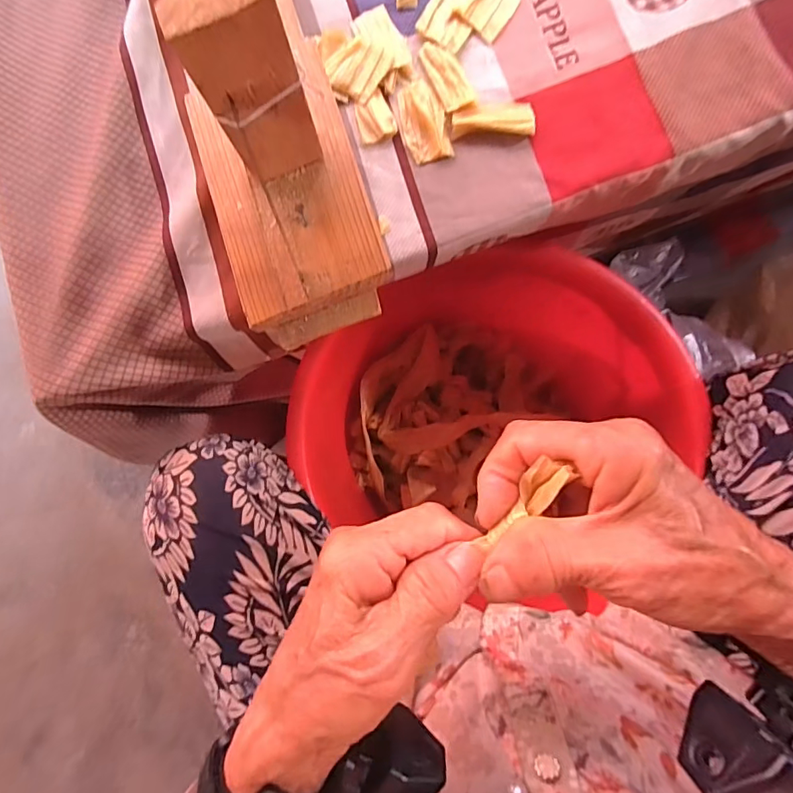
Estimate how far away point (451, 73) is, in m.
0.30
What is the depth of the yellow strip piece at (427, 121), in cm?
30.5
